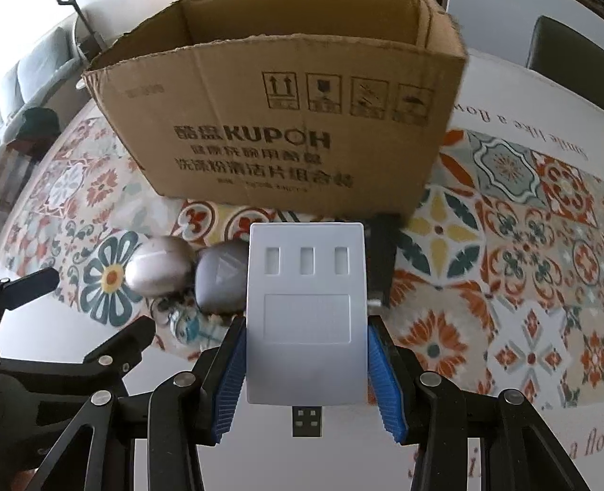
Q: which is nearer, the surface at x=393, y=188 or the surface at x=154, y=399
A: It's the surface at x=154, y=399.
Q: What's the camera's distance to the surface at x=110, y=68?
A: The surface at x=110, y=68 sits about 12.4 cm away.
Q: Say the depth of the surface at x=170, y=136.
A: About 17.7 cm.
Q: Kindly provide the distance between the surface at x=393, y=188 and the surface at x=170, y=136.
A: I get 15.4 cm.
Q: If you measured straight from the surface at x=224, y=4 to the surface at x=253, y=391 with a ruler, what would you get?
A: roughly 29.9 cm
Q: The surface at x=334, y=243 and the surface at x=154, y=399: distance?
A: Somewhere around 8.6 cm.
